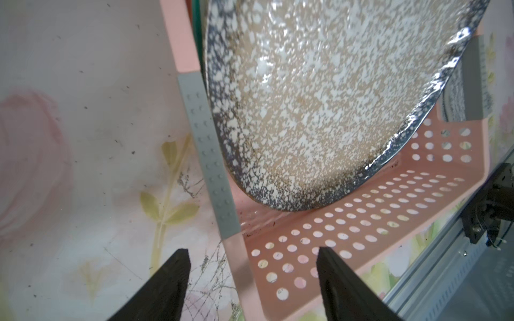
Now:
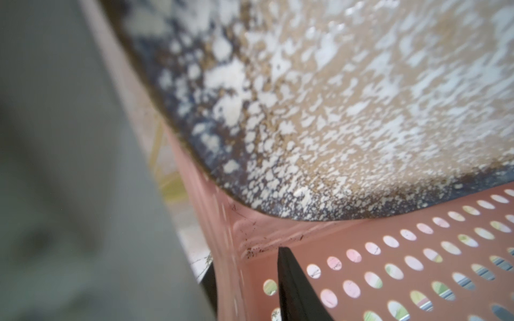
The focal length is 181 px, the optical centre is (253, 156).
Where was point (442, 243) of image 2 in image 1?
[349, 227]
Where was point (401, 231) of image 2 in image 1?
[327, 225]
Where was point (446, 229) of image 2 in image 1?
[352, 220]
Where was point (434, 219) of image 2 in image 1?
[346, 215]
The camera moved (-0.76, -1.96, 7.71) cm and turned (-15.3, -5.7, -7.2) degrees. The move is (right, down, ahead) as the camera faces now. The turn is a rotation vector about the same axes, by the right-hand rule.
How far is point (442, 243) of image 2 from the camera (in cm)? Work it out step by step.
Match in image 1: (349, 227)
Lens distortion: small
With the camera's turn undone = (349, 227) rotated by (15.3, 5.7, 7.2) degrees = (358, 190)
Shift in x = 358 - 442 = -84 px
Pixels from centre = 358 - 253 = 105 px
Depth = (focal length * move right - pixels from centre * move ahead) / shift = (181 * (-0.76) - 105 * 7.71) / (-84) = (-137.56 - 809.55) / (-84) = -947.11 / (-84) = 11.3 cm
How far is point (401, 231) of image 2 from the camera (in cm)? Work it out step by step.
Match in image 1: (327, 225)
Lens distortion: small
With the camera's turn undone = (327, 225) rotated by (15.3, 5.7, 7.2) degrees = (337, 185)
Shift in x = 337 - 401 = -64 px
Pixels from centre = 337 - 253 = 84 px
Depth = (focal length * move right - pixels from centre * move ahead) / shift = (181 * (-0.76) - 84 * 7.71) / (-64) = (-137.56 - 647.64) / (-64) = -785.2 / (-64) = 12.3 cm
